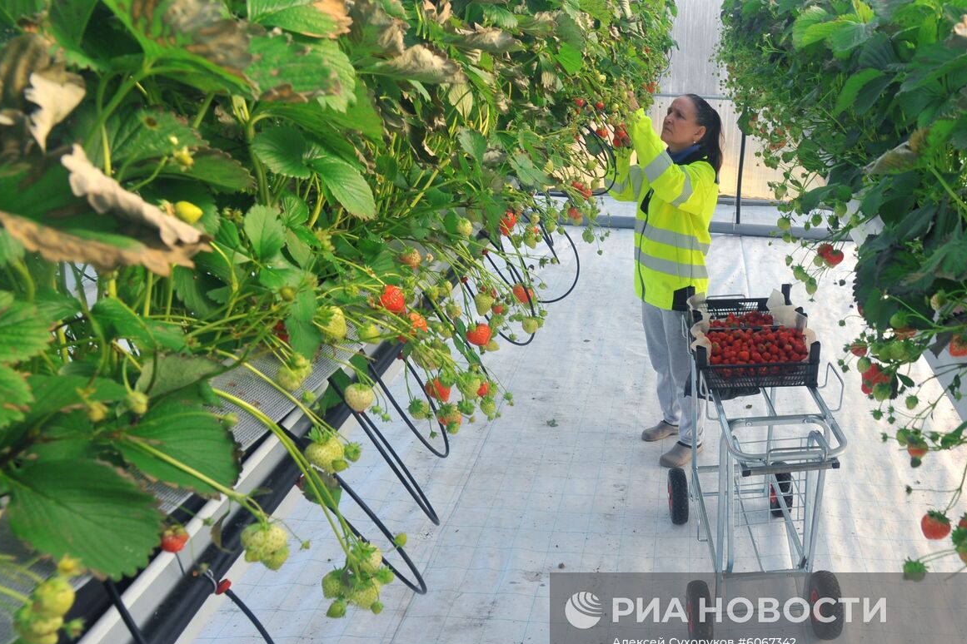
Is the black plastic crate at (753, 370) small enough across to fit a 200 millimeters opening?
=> no
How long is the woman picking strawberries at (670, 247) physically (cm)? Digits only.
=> 163.0
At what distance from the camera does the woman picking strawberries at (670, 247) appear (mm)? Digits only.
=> 4879
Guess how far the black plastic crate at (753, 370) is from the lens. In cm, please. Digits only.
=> 380.9
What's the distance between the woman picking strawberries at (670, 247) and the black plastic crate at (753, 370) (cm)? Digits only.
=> 121.6
